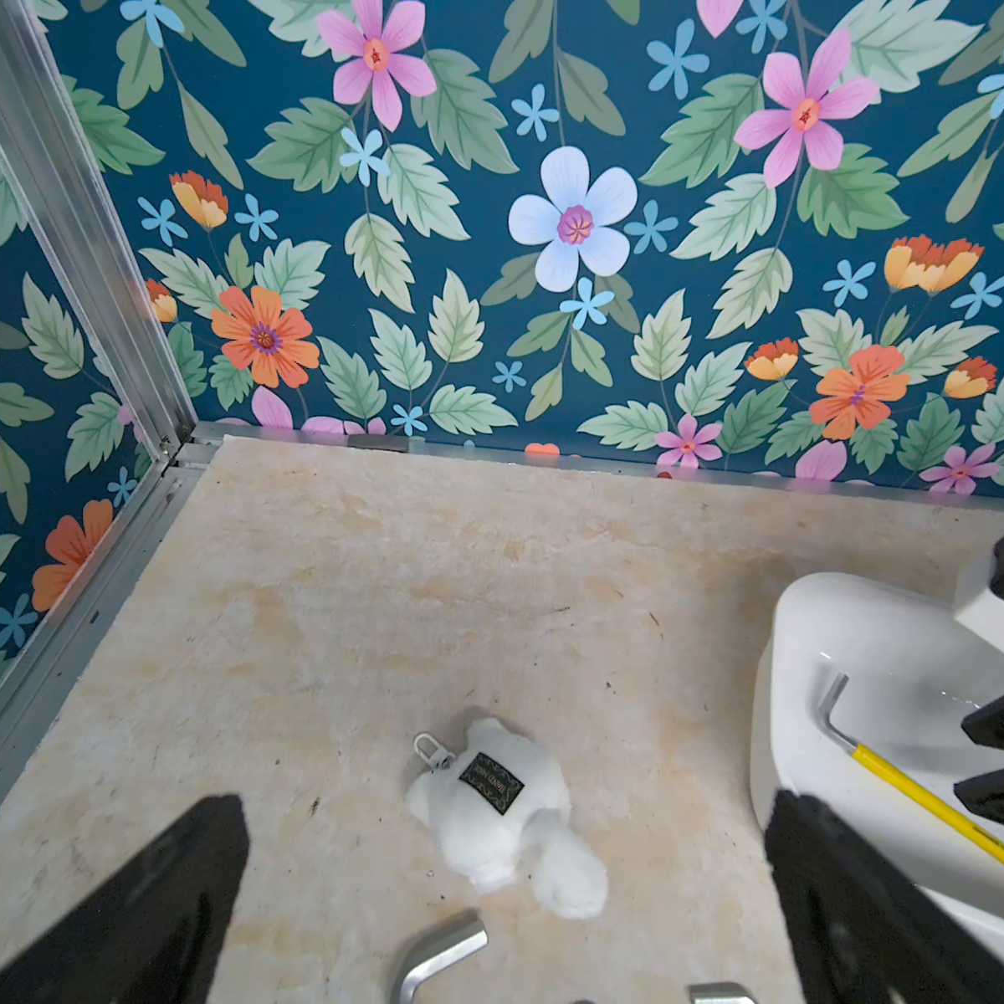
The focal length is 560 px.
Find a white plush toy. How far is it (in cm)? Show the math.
Location: (489, 838)
Edges: (442, 854), (570, 797)
Apparent size = √((570 − 442)² + (854 − 797)²) = 140 px
Real size ≈ 6.7 cm
Depth = focal length × real size ÷ apparent size = 560 × 6.7 ÷ 140 = 26.8 cm
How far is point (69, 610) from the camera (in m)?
0.412
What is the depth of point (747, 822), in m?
0.312
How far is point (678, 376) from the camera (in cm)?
46.0
